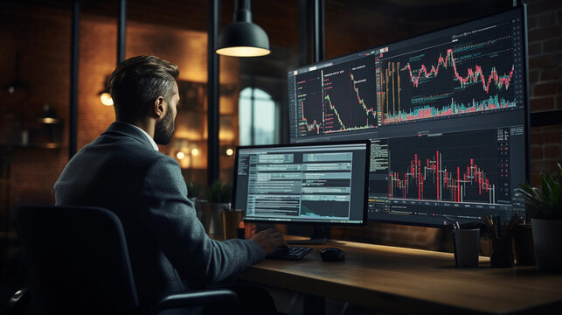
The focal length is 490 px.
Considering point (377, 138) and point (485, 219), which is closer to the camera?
point (485, 219)

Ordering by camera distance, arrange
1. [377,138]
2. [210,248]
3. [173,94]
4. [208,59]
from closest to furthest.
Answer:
[210,248]
[173,94]
[377,138]
[208,59]

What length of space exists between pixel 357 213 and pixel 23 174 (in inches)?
231

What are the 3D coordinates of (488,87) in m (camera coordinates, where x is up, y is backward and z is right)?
(0.25, -1.71, 0.72)

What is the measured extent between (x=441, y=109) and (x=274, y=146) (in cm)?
76

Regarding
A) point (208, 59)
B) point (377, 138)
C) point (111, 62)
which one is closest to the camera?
point (377, 138)

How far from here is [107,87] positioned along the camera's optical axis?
67.1 inches

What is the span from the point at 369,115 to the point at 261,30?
80cm

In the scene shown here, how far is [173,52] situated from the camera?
652 cm

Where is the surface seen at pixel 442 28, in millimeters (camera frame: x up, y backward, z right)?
(491, -1860, 616)

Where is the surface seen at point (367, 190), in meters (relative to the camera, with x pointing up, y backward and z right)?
(-0.13, -1.96, 0.35)

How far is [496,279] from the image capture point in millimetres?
1342

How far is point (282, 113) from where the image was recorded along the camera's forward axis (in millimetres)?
3305

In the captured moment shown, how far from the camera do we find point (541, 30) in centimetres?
195

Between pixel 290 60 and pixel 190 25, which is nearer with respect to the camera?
pixel 290 60

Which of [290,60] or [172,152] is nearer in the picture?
[290,60]

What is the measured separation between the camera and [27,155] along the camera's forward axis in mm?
6664

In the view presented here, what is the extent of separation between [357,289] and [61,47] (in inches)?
260

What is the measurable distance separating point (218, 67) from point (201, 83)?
1710 millimetres

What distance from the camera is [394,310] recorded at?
116 centimetres

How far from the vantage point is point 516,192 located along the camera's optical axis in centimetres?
159

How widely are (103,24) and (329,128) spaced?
4.34 metres

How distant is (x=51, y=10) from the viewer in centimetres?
625
